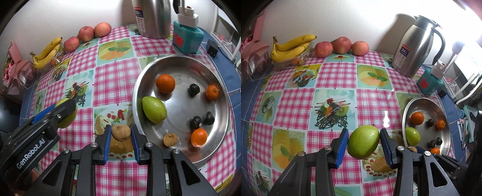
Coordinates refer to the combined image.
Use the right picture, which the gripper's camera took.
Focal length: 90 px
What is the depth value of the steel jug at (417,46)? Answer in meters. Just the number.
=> 0.235
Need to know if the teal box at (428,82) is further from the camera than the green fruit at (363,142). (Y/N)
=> Y
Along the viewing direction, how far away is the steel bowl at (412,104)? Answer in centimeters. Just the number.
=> 24.7
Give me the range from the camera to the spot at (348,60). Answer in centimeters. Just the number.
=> 32.9
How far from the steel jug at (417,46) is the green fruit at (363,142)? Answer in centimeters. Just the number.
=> 34.2
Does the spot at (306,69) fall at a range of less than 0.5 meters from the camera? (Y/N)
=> Y
